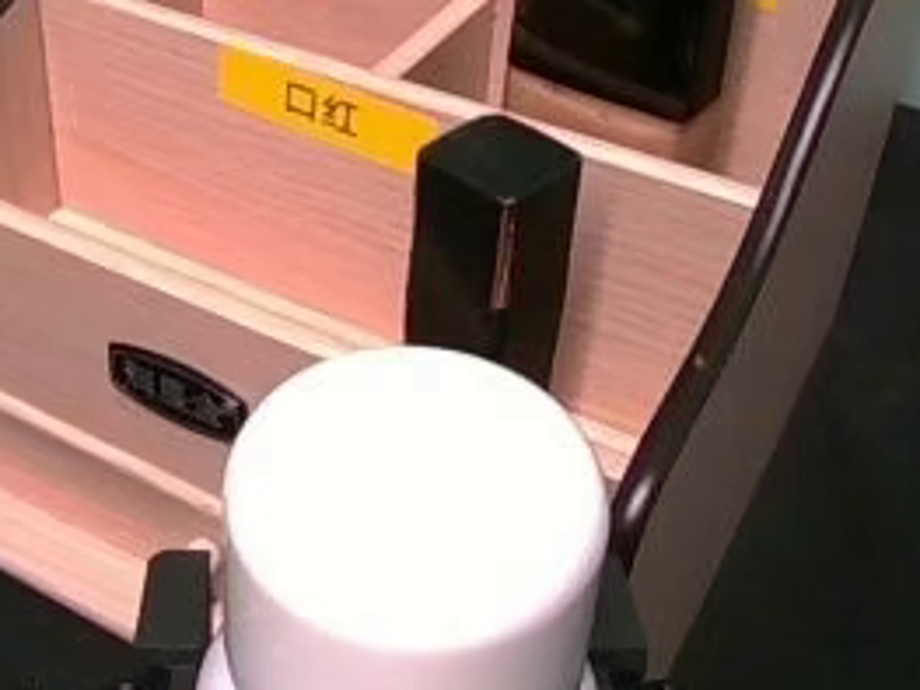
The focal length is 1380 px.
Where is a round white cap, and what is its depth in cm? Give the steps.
Position in the image: (418, 502)
Opposite edges: (225, 570), (599, 570)
Span in pixels = 599 − 225 = 374 px
Real span ≈ 3.2 cm
Distance = focal length × real span / span in pixels = 1380 × 3.2 / 374 = 11.8 cm
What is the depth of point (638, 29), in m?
0.246
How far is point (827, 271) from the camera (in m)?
0.315
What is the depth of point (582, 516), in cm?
12.0
